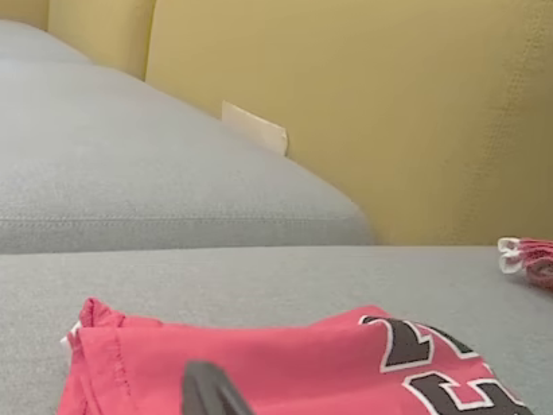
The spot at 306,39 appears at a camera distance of 1157 millimetres.
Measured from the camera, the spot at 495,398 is 333 millimetres away.
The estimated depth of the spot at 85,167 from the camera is 778 millimetres.
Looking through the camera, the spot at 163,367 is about 289 millimetres away.
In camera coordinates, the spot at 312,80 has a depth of 1123 millimetres.
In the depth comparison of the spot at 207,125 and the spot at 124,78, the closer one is the spot at 207,125.
